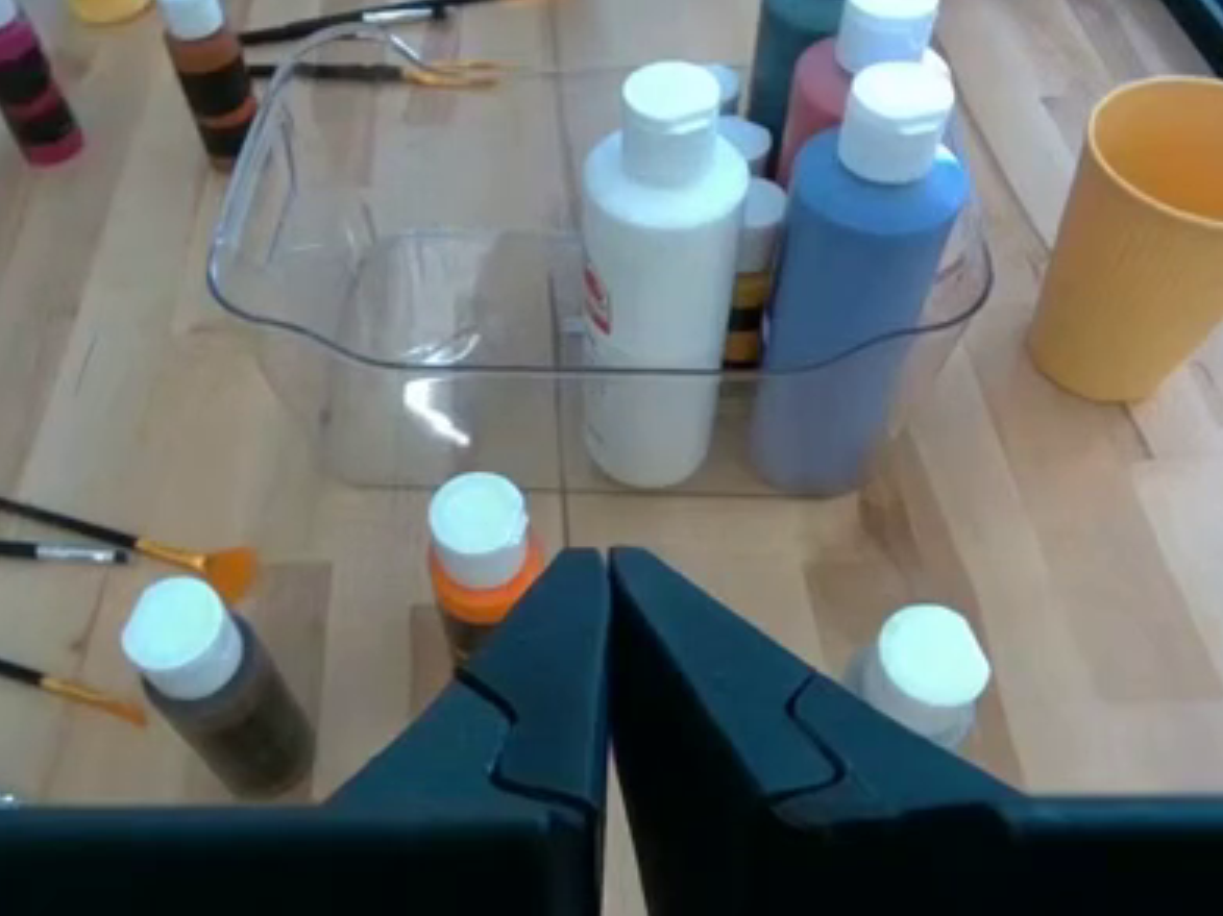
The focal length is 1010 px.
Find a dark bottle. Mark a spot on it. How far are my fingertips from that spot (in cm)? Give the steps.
Where the fingertips would meet: at (626, 600), depth ~ 10.9 cm
Dark bottle: at (214, 686), depth ~ 26.7 cm
Ahead = object depth - fingertip depth = 26.7 - 10.9 = 15.8 cm
Right of the fingertips ~ -9.4 cm
Down from the fingertips ~ 5.0 cm
Distance = sqrt(ahead**2 + right**2 + down**2) = sqrt(15.8**2 + (-9.4)**2 + 5.0**2) = 19.1 cm
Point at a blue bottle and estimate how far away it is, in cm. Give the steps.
Position in the image: (877, 186)
Edge pixels: (783, 252), (925, 303)
Apparent size = sqrt((925 - 783)**2 + (303 - 252)**2) = 151 px
True size ~ 4.4 cm
Depth = focal length * true size / apparent size = 1010 * 4.4 / 151 = 29.4 cm
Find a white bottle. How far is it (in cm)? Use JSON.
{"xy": [667, 170], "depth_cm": 28.0}
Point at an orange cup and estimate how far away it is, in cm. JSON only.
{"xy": [1215, 170], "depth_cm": 37.4}
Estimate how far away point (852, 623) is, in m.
0.360
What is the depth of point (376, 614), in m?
0.372
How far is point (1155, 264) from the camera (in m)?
0.343
